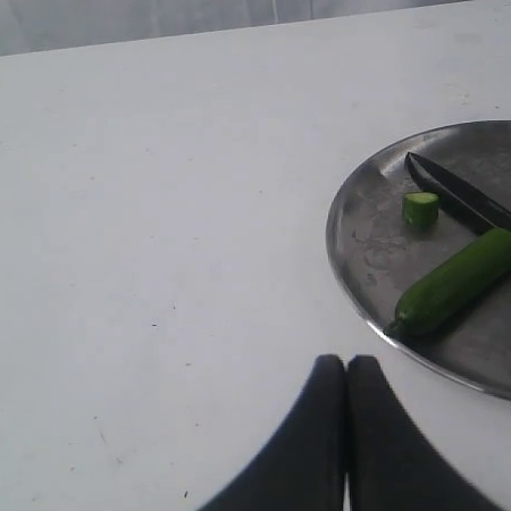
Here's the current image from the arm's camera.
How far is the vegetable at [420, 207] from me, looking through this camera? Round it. Approximately 0.37 m.
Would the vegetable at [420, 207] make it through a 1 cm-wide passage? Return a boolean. false
